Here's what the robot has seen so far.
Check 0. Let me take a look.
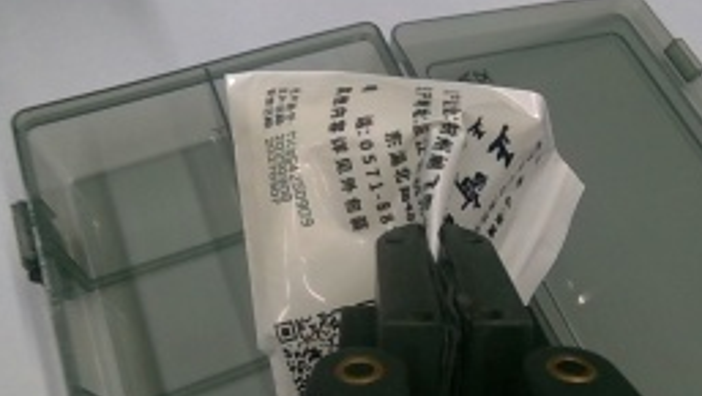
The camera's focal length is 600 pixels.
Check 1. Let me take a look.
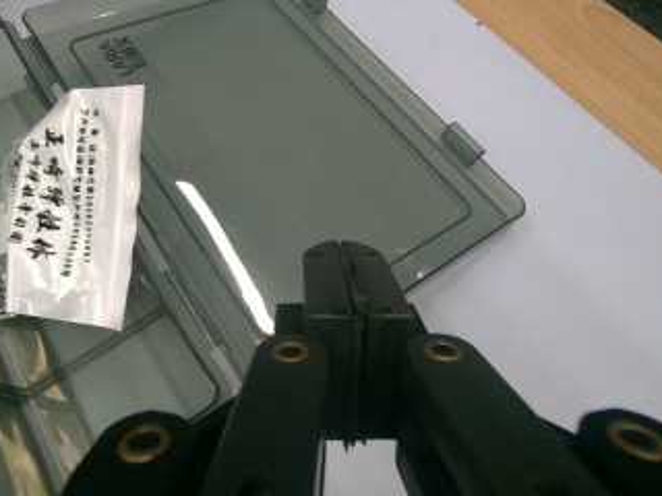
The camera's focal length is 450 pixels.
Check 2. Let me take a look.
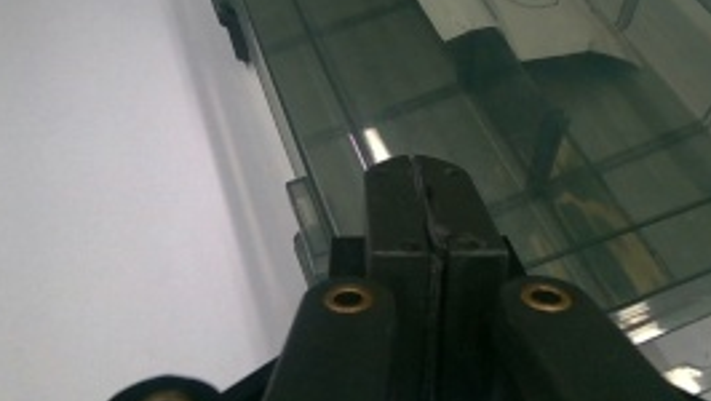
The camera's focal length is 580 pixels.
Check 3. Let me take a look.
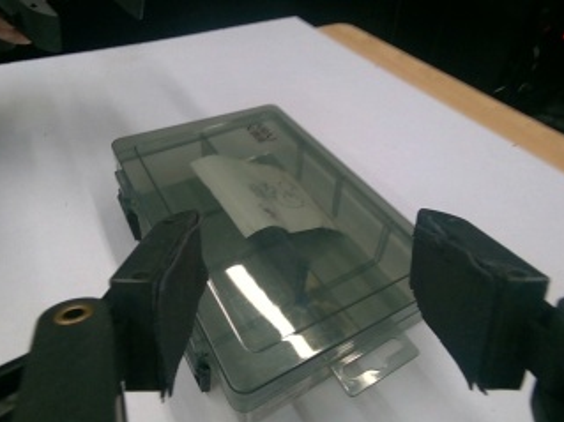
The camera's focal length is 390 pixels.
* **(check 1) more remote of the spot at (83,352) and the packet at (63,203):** the spot at (83,352)
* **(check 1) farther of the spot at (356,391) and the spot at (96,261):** the spot at (96,261)
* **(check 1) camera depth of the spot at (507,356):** 177 millimetres
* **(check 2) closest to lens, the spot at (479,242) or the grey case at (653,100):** the spot at (479,242)
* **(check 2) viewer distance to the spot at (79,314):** 179 millimetres
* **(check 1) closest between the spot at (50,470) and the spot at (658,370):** the spot at (50,470)
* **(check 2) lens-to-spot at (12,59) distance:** 239 millimetres
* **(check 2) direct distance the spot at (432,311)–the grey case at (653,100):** 151 millimetres
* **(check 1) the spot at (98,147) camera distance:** 141 millimetres
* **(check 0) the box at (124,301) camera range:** 213 millimetres
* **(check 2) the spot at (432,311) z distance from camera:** 81 millimetres
